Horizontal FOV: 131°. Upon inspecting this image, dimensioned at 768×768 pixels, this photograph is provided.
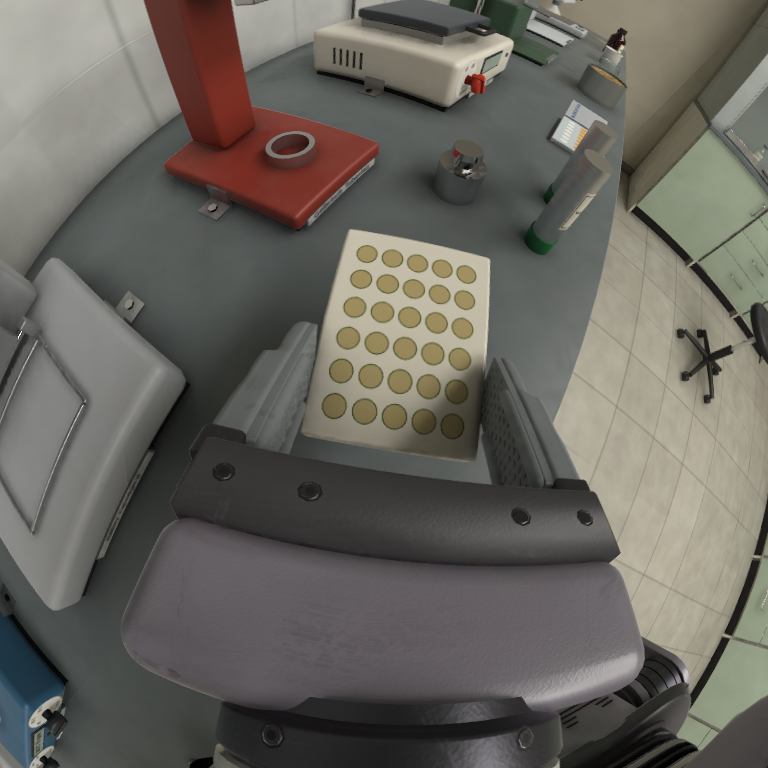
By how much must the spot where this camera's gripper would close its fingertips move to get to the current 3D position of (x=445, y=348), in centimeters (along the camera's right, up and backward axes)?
(2.1, 0.8, -0.1)

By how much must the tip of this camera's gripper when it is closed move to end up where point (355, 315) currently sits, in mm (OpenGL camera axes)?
(-22, 24, -1)

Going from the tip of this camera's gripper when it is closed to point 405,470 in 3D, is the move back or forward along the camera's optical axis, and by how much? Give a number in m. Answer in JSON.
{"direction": "forward", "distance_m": 0.072}

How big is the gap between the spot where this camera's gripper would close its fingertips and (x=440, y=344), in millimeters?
21

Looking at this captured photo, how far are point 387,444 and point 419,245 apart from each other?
0.342ft

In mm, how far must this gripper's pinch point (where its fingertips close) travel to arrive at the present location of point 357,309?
34

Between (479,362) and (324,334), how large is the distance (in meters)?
0.07

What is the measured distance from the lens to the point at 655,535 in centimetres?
110.6

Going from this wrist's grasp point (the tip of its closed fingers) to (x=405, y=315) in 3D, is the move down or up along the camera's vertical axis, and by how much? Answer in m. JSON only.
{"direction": "up", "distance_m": 0.024}

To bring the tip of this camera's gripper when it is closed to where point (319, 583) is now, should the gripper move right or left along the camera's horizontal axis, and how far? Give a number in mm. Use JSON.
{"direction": "left", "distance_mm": 18}

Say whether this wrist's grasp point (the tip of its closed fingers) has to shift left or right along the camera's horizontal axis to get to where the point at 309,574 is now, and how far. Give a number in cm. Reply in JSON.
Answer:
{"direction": "left", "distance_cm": 2.0}

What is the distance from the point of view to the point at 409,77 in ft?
0.97

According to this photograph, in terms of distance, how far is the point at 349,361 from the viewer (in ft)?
0.49

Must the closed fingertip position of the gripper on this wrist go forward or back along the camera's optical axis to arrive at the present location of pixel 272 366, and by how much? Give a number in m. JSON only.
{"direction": "back", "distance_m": 0.045}

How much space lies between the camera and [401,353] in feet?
0.50

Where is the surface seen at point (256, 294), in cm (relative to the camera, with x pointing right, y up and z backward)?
(-10.1, 7.1, -24.6)

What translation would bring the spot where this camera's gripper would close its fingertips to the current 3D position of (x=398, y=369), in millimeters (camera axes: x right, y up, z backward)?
(-2, -2, 3)

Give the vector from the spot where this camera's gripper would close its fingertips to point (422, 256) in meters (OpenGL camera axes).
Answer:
(0.012, 0.058, -0.012)

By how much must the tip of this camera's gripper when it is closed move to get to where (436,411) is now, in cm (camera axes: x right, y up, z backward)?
(1.5, -2.0, 0.6)

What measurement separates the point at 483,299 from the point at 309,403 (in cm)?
10.0
